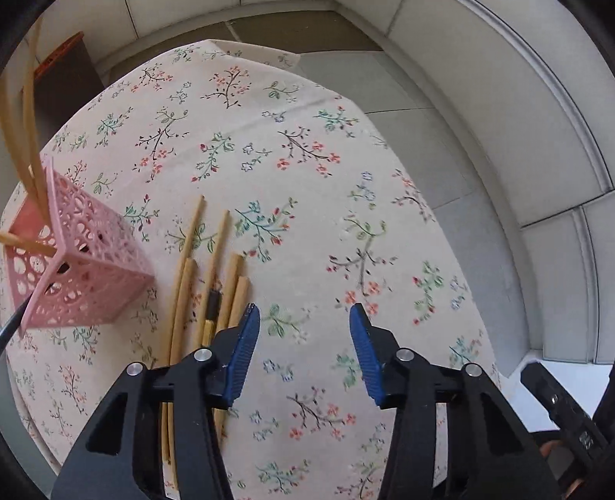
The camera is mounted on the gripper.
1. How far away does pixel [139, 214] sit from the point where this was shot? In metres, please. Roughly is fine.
0.17
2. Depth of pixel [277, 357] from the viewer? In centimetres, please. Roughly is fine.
16
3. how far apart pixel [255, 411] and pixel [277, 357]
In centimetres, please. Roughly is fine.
5
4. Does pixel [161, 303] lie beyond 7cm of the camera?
Yes
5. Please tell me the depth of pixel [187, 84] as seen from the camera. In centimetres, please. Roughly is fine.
19
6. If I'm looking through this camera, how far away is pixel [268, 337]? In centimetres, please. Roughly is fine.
16
